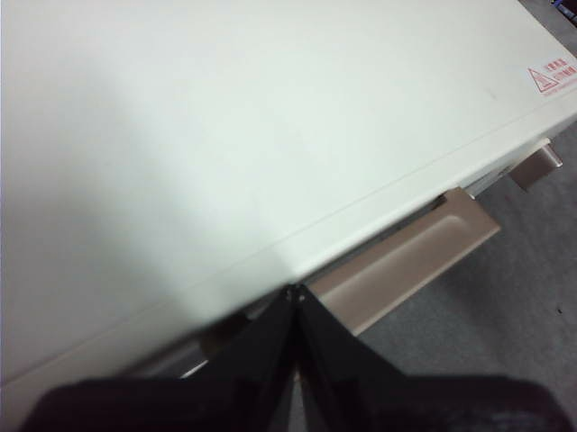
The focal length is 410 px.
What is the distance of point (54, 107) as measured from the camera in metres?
0.140

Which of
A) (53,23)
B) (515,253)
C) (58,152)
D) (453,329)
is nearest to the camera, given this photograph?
(58,152)

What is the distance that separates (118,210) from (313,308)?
0.229ft

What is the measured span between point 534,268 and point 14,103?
0.474 m

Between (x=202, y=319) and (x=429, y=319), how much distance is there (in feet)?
0.990

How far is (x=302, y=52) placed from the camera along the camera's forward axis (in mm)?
184

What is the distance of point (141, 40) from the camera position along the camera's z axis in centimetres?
16.2

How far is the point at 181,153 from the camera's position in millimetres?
145

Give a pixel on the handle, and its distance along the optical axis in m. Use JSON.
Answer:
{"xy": [401, 262], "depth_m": 0.158}

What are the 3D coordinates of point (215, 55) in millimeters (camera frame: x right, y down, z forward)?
(-33, -66, 169)

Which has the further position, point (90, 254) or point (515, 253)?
point (515, 253)

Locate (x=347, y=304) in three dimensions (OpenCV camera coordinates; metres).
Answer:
(0.018, 0.031, 0.143)

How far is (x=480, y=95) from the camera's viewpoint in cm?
20.7

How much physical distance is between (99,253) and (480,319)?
14.45 inches

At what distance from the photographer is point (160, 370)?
0.132 m

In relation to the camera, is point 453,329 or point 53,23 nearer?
point 53,23

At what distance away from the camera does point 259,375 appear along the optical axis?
79mm

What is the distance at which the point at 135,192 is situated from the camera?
0.135 m
